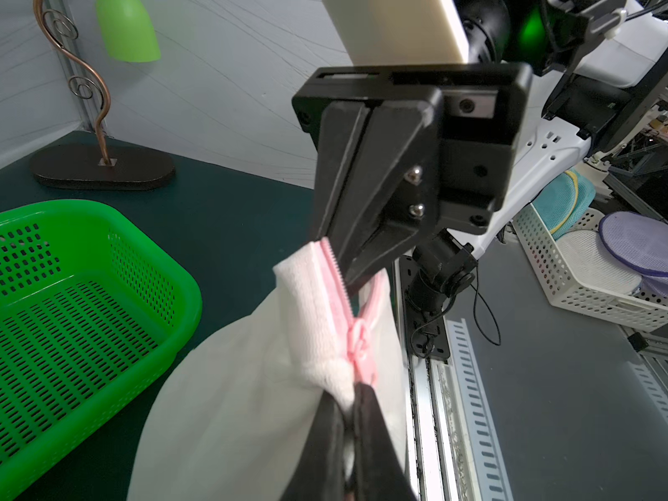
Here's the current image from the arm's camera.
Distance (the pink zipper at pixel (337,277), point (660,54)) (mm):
442
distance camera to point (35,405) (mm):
304
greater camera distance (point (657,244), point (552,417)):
point (657,244)
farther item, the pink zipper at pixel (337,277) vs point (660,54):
point (660,54)
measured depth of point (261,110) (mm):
618
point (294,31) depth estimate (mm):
523
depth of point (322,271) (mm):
98
